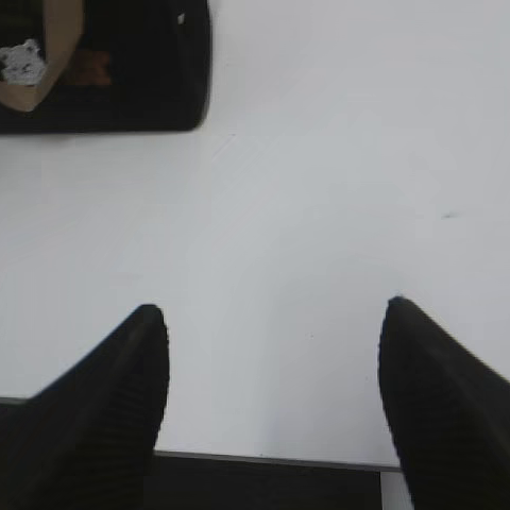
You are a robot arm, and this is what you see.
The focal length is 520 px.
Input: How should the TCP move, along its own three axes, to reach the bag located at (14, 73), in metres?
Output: You'd move 0.197 m to the left, 0.019 m up and 0.329 m forward.
